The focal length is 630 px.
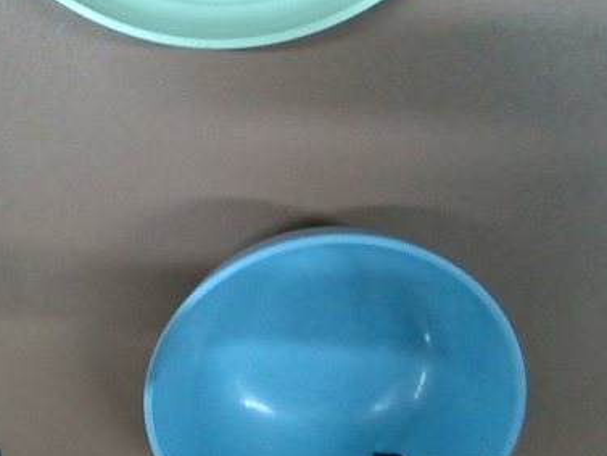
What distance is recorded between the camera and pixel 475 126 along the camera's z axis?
251 millimetres

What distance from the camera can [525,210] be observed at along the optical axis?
264mm

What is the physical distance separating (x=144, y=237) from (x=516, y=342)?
14.6 centimetres

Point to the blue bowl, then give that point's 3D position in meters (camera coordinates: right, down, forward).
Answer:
(332, 389), at (0.012, 0.071, 0.277)

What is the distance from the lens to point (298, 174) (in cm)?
25.2

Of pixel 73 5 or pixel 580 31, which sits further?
pixel 580 31

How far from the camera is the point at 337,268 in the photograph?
25.9cm

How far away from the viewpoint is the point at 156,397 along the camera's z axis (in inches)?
8.72

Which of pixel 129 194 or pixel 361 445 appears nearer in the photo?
pixel 129 194

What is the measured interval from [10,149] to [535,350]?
238mm

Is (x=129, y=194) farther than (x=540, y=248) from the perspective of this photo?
No

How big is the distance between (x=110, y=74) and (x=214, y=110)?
42mm

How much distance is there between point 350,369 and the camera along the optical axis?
27.5 centimetres

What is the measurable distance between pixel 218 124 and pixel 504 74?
4.31 inches

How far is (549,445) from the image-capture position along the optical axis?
0.30 metres

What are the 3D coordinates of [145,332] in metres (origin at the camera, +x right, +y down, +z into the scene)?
(-0.070, 0.046, 0.268)

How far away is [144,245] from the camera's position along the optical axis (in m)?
0.26

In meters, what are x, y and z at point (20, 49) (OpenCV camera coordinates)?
(-0.107, -0.068, 0.227)
